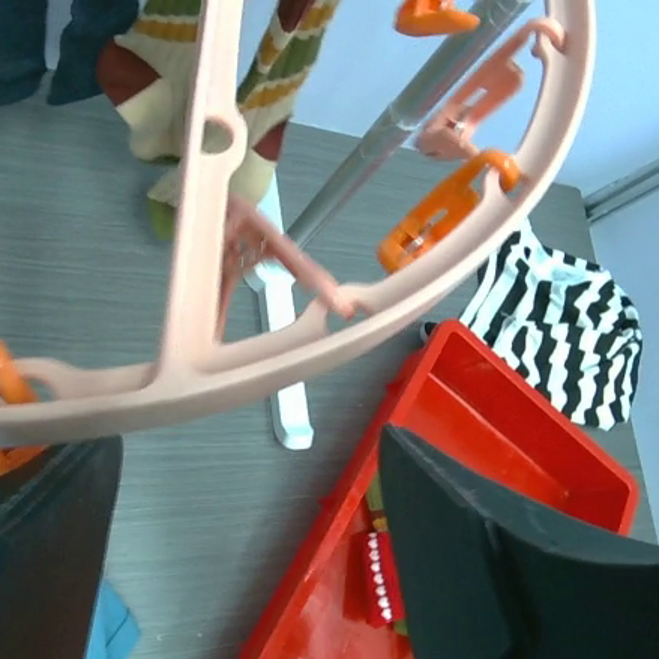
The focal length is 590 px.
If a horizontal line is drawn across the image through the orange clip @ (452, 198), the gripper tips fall below it.
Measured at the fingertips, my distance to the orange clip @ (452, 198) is 3.1 in.
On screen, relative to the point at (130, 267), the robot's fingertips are lower.
